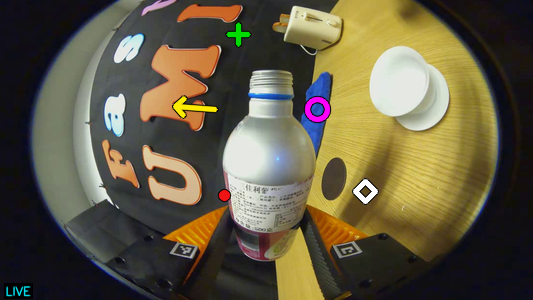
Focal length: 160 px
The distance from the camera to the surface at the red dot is 23.6 inches.
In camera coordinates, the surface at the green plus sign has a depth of 17.4 inches.
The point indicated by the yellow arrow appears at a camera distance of 19.1 inches.
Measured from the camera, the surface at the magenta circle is 15.3 inches away.
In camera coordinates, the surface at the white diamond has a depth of 7.3 inches.
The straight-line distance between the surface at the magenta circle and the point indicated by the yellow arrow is 19.1 inches.
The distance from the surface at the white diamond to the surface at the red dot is 21.2 inches.
